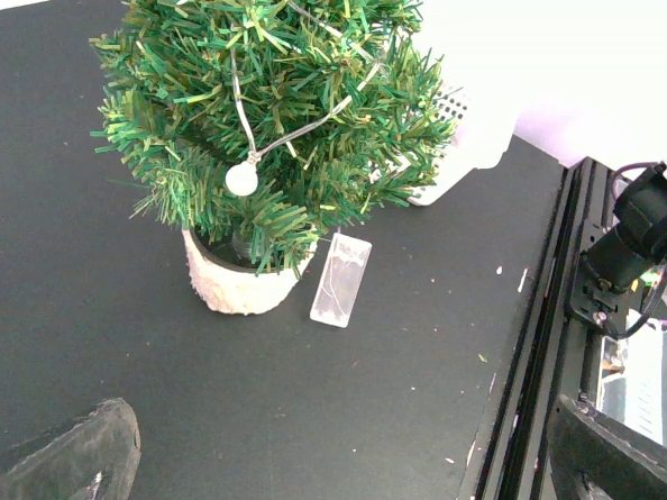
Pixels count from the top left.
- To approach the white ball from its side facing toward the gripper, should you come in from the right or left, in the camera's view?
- Right.
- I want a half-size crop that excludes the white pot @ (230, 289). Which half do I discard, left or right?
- Left.
